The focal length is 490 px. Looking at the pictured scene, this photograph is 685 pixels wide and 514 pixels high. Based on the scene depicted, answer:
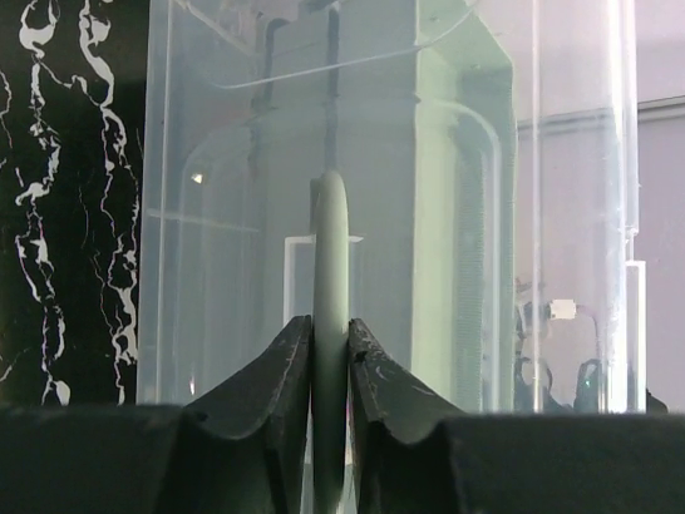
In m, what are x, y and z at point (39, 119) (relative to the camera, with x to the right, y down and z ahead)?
(-0.199, -0.090, 0.315)

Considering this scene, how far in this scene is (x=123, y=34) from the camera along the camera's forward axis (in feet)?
1.201

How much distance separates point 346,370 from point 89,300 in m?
0.285

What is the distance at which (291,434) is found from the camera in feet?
0.276

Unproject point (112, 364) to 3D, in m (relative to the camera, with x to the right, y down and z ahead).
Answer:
(-0.171, 0.080, 0.356)

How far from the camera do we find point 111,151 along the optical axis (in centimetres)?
35.7

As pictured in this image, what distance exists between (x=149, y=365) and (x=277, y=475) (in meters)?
0.350

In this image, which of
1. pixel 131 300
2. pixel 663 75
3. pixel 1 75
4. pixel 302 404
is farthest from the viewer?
pixel 663 75

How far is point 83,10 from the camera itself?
340 mm

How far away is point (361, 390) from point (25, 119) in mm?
321

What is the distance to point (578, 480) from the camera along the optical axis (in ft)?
0.103

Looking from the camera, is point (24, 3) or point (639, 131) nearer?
point (24, 3)

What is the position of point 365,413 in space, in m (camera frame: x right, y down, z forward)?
(0.004, 0.025, 0.078)

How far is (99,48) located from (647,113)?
2.783 ft

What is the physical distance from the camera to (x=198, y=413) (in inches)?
2.92

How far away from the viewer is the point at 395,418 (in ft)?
0.242

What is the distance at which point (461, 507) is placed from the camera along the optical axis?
0.033 meters

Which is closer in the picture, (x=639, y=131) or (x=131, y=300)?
(x=131, y=300)

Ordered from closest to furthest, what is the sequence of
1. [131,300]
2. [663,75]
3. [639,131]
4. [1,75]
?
[1,75]
[131,300]
[663,75]
[639,131]

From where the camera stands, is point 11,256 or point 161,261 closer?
point 11,256

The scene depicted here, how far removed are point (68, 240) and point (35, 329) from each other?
63 millimetres

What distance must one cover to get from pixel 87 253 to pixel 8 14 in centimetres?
15.8

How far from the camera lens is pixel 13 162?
0.988 feet
